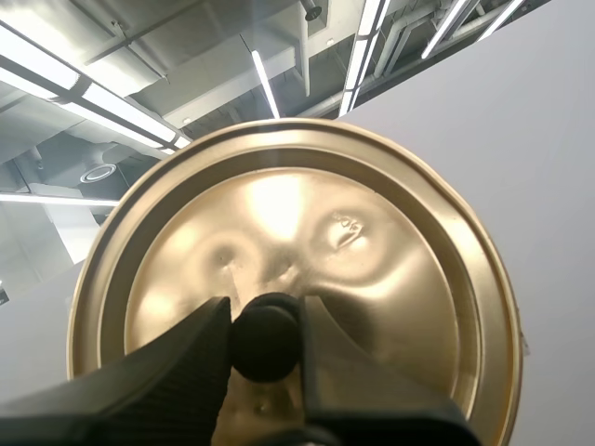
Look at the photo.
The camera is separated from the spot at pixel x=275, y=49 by 292 cm.
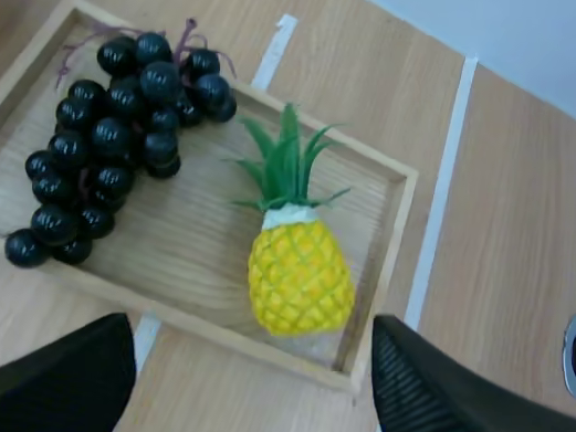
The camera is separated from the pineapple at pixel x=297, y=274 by 22 cm.
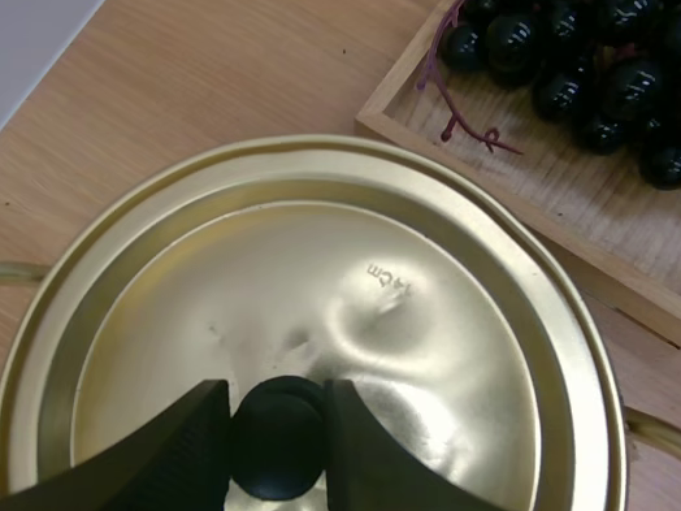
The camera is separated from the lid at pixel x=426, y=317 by 14 cm.
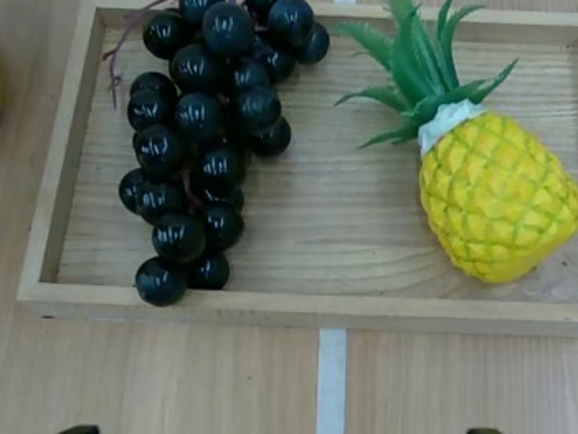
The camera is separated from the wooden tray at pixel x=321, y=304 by 27 cm.
